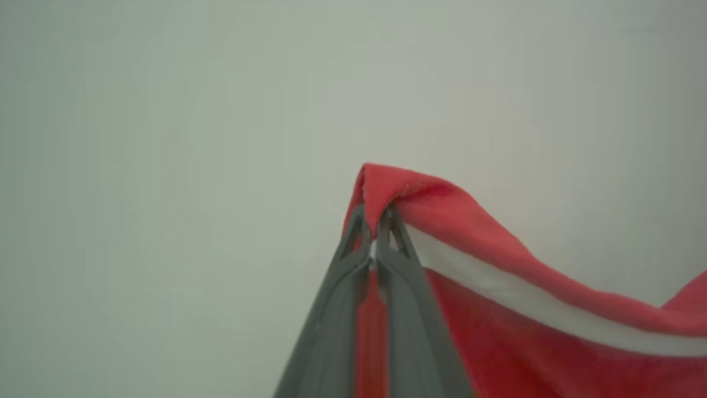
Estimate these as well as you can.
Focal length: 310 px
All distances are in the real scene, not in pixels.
point (246, 87) → point (216, 337) length: 29.8 centimeters
depth of point (340, 34): 38.5 centimeters
point (216, 337) distance from lens: 35.9 centimeters
viewer distance to point (44, 173): 31.6 centimeters
lens-to-point (208, 243) distance: 35.5 centimeters
viewer distance to point (107, 208): 32.6 centimeters
lens-to-point (101, 114) distance: 34.1 centimeters
